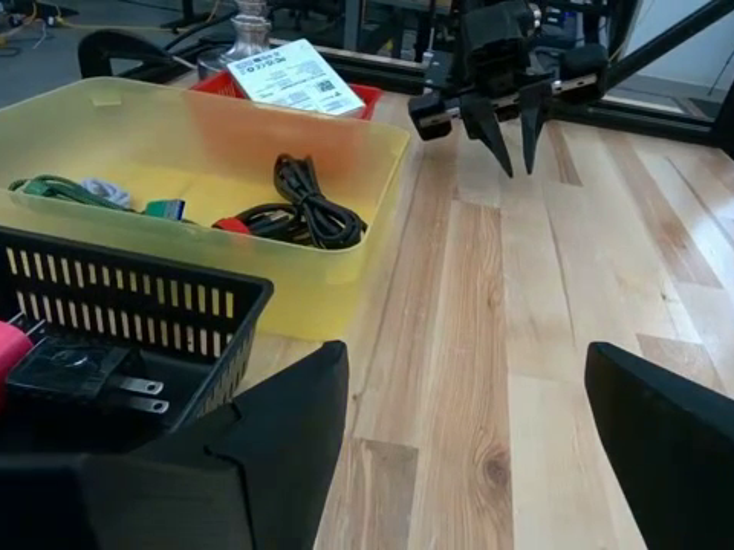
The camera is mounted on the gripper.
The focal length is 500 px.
How far is the black basket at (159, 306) from my fingertips? A rough figure will do.
Answer: 19 centimetres
I want to know the distance between the gripper fingertips and the yellow tray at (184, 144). A rough figure will do.
Answer: 39 centimetres
